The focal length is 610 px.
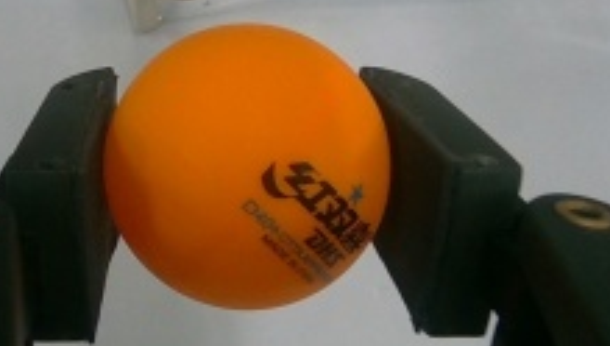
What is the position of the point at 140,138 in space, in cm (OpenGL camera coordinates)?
(-2.4, 0.5, -8.5)

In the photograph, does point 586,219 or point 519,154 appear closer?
point 586,219

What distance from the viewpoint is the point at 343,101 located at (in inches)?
3.54

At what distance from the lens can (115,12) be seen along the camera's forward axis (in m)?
0.27

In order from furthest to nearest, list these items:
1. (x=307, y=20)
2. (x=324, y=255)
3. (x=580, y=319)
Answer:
(x=307, y=20)
(x=324, y=255)
(x=580, y=319)

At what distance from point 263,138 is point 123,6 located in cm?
21.9

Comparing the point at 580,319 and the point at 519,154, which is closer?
the point at 580,319

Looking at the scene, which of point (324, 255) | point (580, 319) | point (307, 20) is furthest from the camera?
point (307, 20)

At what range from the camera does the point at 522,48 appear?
0.931 feet

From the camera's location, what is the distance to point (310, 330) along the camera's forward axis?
0.876 feet

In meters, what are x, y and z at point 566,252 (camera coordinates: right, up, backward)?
(0.028, -0.008, -0.072)

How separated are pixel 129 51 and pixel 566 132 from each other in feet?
0.64

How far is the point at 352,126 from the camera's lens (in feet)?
0.29

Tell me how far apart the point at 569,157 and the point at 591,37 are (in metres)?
0.05

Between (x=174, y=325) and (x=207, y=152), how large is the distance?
19.8 centimetres

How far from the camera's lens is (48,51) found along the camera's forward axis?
0.884 feet

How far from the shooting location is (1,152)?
0.866ft

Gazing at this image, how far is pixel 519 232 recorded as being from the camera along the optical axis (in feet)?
0.27

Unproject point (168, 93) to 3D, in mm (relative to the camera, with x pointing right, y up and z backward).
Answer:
(-20, 12, -86)

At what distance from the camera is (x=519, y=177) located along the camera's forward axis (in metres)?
0.08

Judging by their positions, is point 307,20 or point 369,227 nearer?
point 369,227
